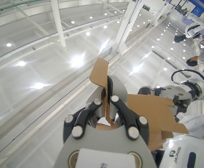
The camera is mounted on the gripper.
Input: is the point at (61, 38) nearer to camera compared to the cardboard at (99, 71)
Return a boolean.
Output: False
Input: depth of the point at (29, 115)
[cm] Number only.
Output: 347.6
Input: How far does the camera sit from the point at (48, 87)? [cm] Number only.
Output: 375.9
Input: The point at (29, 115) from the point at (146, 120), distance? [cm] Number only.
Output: 538.7
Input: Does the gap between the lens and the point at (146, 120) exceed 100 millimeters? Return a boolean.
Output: False
